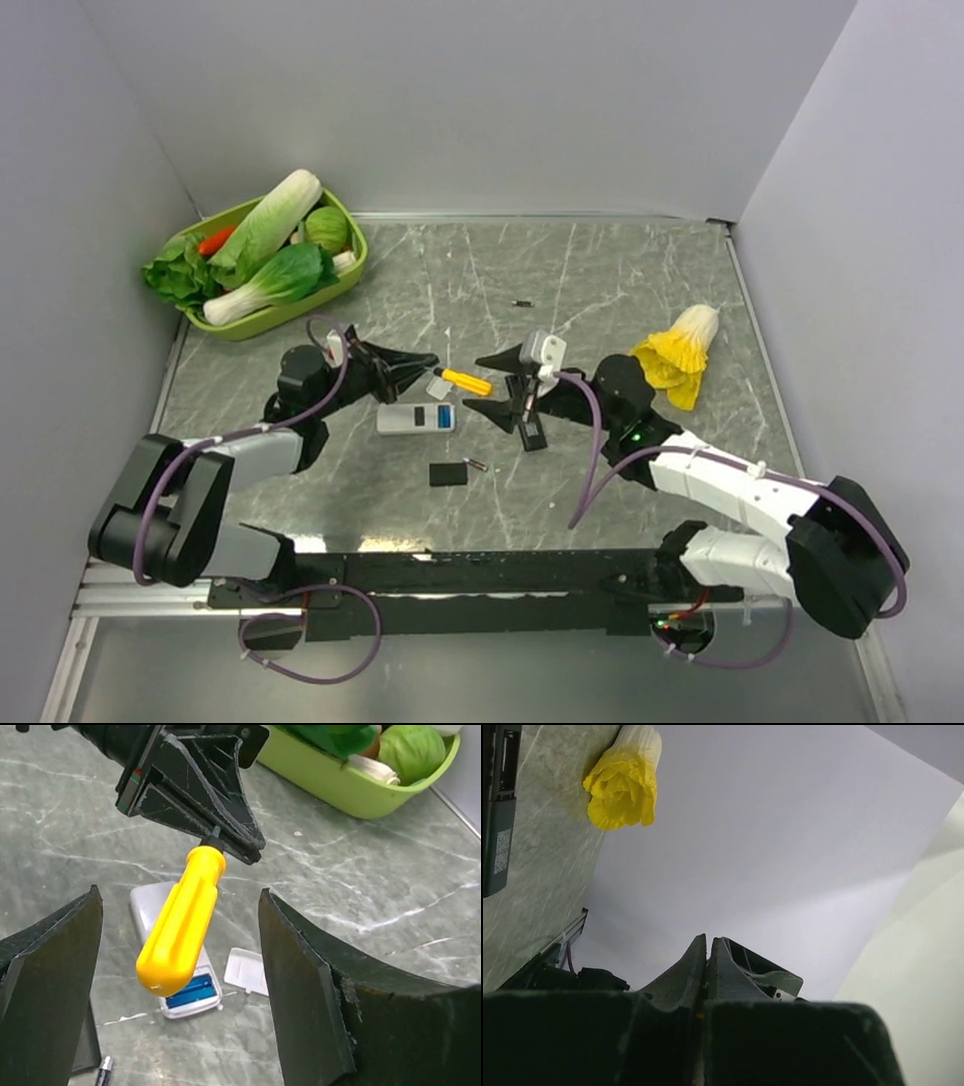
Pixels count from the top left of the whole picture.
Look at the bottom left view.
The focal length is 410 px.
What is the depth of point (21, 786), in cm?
50.6
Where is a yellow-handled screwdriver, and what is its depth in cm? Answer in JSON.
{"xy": [180, 934], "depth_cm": 14.1}
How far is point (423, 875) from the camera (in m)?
0.517
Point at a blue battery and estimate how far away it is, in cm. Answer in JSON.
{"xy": [193, 997], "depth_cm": 35.1}
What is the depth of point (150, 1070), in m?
0.320
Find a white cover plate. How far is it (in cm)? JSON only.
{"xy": [247, 970], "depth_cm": 38.8}
